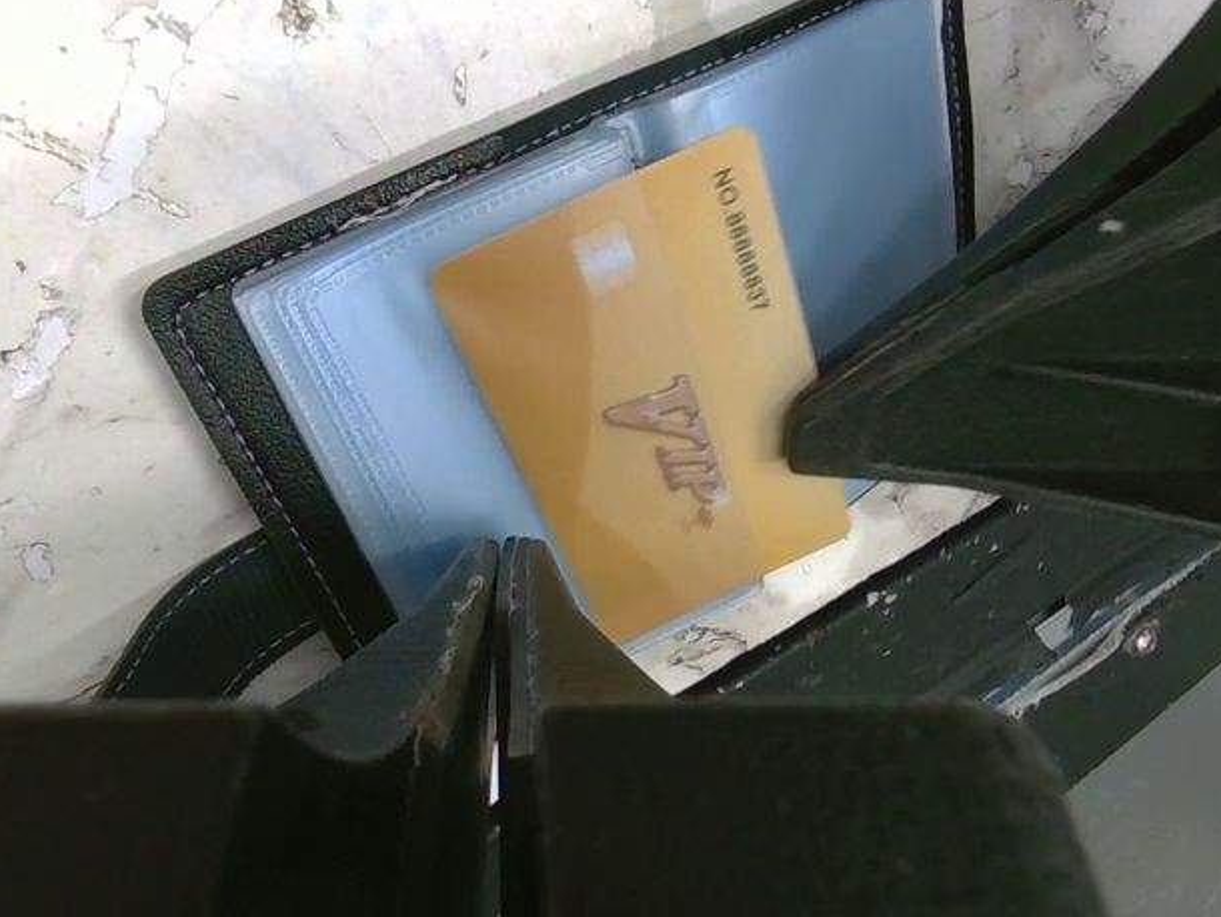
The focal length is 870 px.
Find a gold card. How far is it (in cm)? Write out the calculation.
Location: (625, 321)
Endpoints: (518, 460), (804, 325)
Apparent size = √((804 - 518)² + (460 - 325)²) = 316 px
True size ≈ 5.6 cm
Distance = focal length × true size / apparent size = 870 × 5.6 / 316 = 15.4 cm
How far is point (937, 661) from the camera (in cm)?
24.0
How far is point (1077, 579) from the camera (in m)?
0.26
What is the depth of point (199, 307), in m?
0.12
